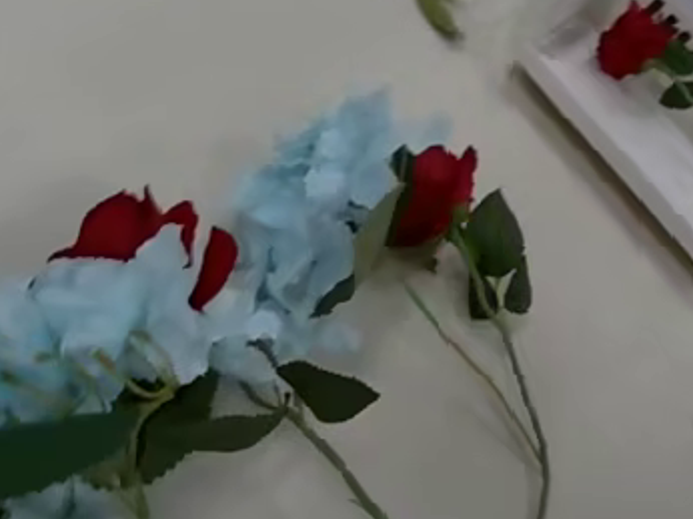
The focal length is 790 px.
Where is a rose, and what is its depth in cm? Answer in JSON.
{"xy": [637, 41], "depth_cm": 84.0}
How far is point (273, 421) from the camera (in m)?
0.37
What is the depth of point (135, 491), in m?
0.33
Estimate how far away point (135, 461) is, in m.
0.33
